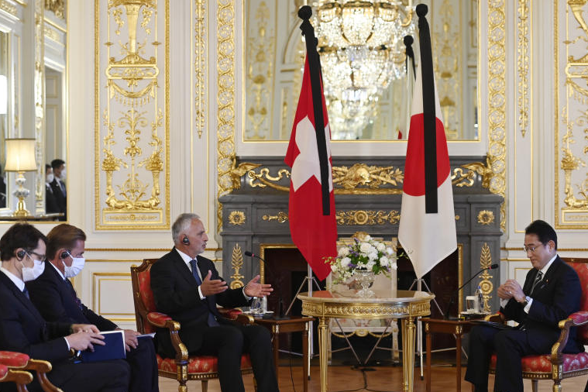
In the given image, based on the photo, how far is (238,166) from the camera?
312 inches

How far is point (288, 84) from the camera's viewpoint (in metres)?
8.15

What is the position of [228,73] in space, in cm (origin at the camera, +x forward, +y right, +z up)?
(801, -57, 109)

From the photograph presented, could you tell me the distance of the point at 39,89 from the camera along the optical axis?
26.6 ft

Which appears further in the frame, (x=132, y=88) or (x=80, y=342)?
(x=132, y=88)

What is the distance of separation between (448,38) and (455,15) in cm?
21

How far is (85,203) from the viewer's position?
26.4 feet

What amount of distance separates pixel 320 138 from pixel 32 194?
2866 millimetres

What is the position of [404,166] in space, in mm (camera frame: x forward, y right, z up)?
(7522, 926, 243)

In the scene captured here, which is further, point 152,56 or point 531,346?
point 152,56

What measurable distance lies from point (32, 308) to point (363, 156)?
4135 millimetres

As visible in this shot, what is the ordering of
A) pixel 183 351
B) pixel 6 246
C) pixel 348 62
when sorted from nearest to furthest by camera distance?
pixel 6 246 → pixel 183 351 → pixel 348 62

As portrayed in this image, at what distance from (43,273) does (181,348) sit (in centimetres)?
100

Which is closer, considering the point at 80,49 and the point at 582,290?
the point at 582,290

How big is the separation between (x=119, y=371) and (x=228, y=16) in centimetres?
440

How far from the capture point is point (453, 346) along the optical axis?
25.9ft

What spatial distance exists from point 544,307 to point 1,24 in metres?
5.45

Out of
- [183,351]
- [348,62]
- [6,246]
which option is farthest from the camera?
[348,62]

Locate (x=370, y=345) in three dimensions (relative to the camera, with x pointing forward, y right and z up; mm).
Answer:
(8144, 694, -1357)

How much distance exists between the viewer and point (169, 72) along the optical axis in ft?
26.3

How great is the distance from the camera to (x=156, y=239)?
7.98 metres

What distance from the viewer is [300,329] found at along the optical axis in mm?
6009

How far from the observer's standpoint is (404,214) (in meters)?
6.80
